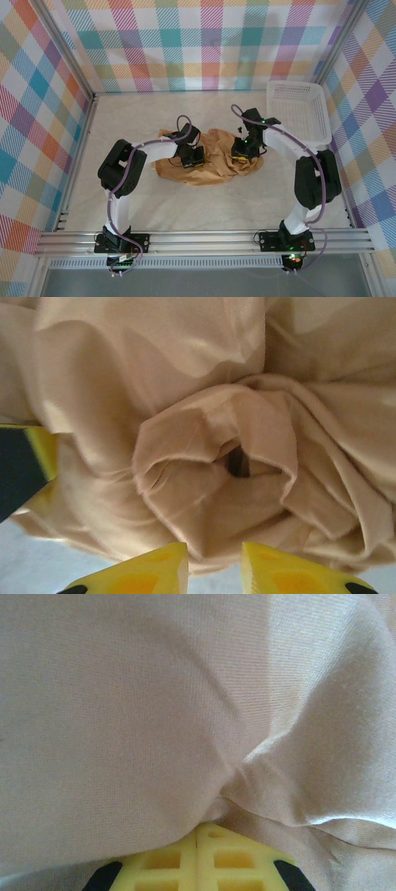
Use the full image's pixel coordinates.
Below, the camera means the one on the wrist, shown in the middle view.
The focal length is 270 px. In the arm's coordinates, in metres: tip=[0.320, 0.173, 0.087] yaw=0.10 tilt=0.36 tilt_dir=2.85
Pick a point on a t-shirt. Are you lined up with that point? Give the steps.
T-shirt: at (219, 467)
Where the gripper would land: (240, 504)
Error right in the image ≈ -0.012 m
Error up in the image ≈ 0.015 m
Image right, in the arm's axes = (cos(yaw), sin(yaw)) = (cos(0.10), sin(0.10)) = (0.995, 0.100)
Image up, in the arm's axes = (-sin(yaw), cos(yaw)) = (-0.100, 0.995)
Move = error right * image right + error up * image up = -0.012 * (0.995, 0.100) + 0.015 * (-0.100, 0.995) = (-0.013, 0.014) m
New position = tip + move = (0.320, 0.173) + (-0.013, 0.014) = (0.307, 0.187) m
Length of the move = sqrt((-0.013)^2 + 0.014^2) = 0.019 m
Lined up (within 0.02 m)? 0.019 < 0.02, so yes
